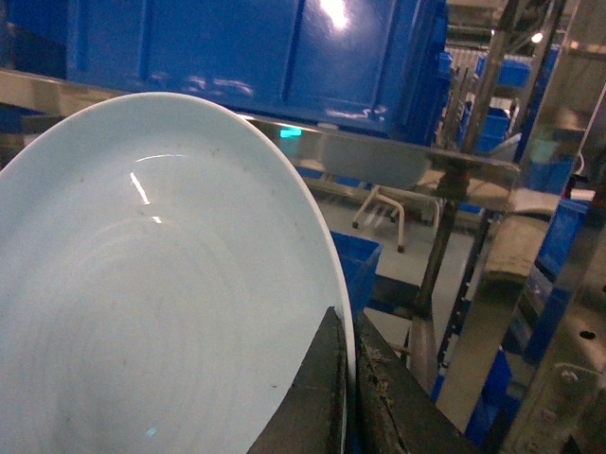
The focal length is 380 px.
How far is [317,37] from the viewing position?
1.280 feet

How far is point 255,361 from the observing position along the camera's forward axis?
113 millimetres

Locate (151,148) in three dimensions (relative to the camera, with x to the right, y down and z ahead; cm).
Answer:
(-5.8, -3.2, 14.0)

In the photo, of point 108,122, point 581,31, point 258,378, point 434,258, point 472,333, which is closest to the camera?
point 258,378

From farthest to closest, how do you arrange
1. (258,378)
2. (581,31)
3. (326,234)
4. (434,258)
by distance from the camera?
(434,258)
(581,31)
(258,378)
(326,234)

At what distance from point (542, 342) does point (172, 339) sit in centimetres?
41.6

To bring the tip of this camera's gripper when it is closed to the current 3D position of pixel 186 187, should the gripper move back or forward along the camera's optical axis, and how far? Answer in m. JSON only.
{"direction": "forward", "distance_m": 0.034}

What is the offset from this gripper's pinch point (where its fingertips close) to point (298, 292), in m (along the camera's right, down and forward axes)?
(-0.012, -0.007, 0.005)

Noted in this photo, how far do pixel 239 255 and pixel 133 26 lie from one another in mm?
465

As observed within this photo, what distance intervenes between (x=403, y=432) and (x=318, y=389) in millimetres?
17

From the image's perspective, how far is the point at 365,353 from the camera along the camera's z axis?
0.079 meters

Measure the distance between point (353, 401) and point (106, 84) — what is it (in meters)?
0.543

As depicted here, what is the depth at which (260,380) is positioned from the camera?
0.360ft

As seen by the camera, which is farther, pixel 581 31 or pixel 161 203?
pixel 581 31

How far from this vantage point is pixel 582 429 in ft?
1.310

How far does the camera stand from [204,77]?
44.0cm

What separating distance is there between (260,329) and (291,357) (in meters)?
0.015

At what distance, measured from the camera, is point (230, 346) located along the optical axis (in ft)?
0.386

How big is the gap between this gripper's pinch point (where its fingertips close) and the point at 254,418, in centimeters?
3.8

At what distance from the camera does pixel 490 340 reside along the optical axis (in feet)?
1.203

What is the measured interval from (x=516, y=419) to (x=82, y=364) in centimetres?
45.7

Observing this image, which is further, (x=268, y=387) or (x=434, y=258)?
(x=434, y=258)

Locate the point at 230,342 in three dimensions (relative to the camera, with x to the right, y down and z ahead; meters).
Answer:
(-0.024, 0.034, 0.118)

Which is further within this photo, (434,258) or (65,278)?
(434,258)

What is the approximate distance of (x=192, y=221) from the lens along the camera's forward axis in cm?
13.3

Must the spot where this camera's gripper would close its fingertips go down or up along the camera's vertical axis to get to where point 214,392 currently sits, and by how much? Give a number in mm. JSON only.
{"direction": "down", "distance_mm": 25}

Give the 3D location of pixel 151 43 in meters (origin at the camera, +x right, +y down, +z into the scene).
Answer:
(-0.189, -0.230, 0.456)
